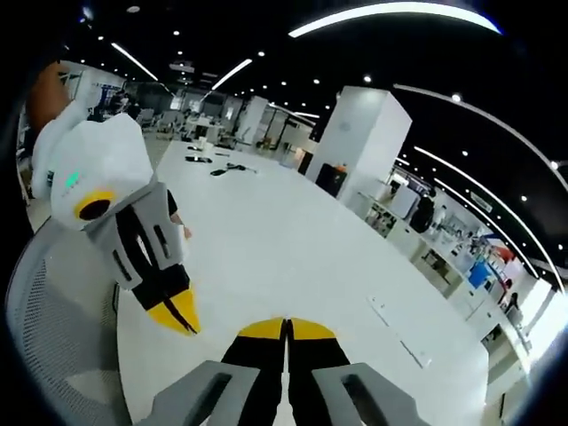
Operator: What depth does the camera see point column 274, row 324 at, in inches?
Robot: 4.1 in
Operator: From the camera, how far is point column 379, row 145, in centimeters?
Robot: 236.9 cm
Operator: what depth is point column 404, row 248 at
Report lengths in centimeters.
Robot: 196.2 cm
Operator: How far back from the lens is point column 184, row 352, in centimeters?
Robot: 19.7 cm
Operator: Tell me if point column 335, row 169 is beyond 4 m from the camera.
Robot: no
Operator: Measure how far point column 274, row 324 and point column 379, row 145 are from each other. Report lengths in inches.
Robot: 117.5 in
